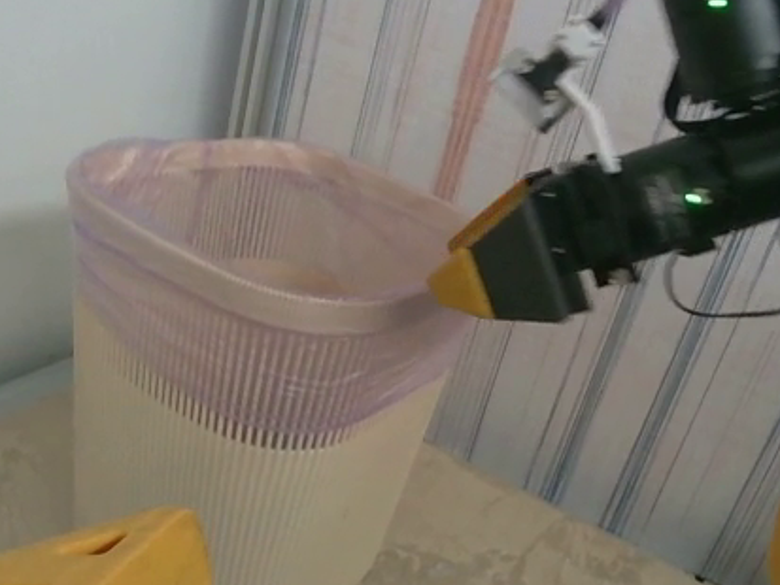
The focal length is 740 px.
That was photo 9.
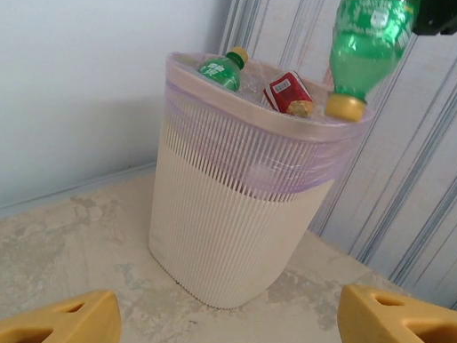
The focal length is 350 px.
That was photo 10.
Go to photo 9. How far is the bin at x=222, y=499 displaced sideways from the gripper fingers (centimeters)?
15.4 cm to the left

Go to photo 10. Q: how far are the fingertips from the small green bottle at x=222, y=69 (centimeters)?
41.8 cm

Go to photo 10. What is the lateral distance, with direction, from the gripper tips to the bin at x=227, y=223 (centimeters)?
0.2 cm to the right

